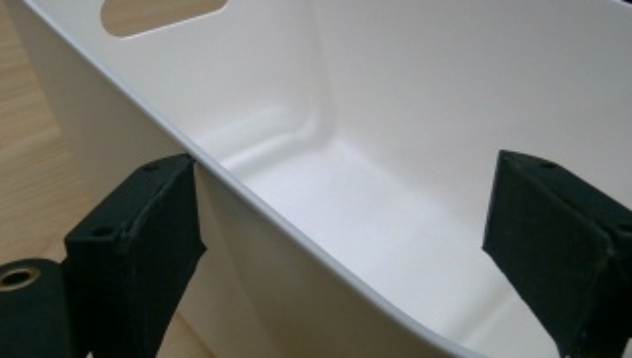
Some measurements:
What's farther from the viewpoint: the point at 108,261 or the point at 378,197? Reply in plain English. Between the point at 108,261 and the point at 378,197, the greater distance from the camera belongs to the point at 378,197.
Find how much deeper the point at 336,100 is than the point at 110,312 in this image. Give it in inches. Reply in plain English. Taking the point at 110,312 as the reference, the point at 336,100 is farther away by 9.8 inches.
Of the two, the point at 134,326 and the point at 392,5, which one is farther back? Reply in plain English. Of the pair the point at 134,326 and the point at 392,5, the one farther out is the point at 392,5.
